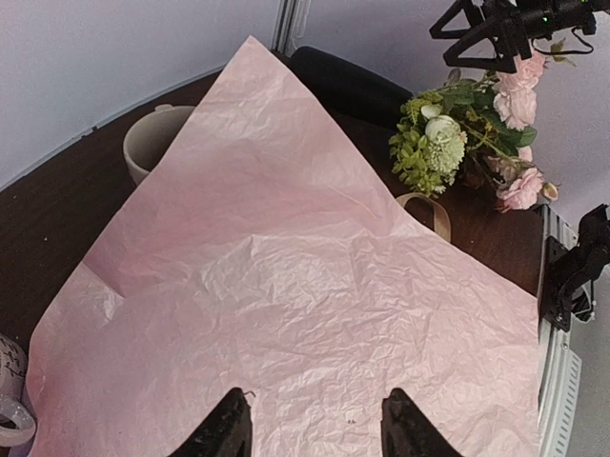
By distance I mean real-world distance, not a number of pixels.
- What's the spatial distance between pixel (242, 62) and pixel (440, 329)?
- I'd say 33.5cm.
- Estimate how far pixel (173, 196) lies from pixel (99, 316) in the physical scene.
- That's roughly 15.7cm.
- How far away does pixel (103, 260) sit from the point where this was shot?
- Close to 24.6cm.
